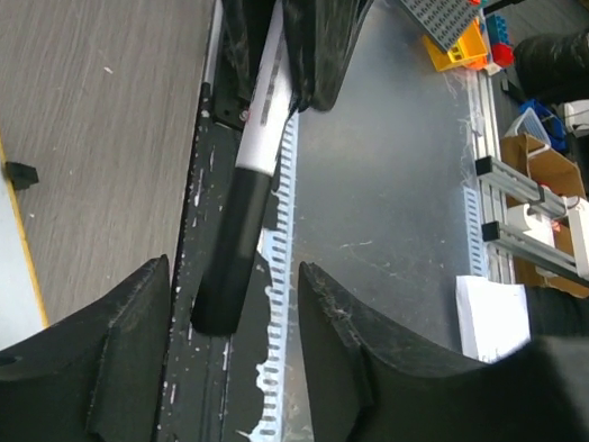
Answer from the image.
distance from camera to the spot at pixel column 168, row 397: 39.8 centimeters
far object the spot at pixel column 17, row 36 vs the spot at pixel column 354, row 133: The spot at pixel column 354, row 133
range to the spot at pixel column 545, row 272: 93.3 centimeters
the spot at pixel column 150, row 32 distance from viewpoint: 47.6 centimeters
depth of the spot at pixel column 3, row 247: 30.1 centimeters
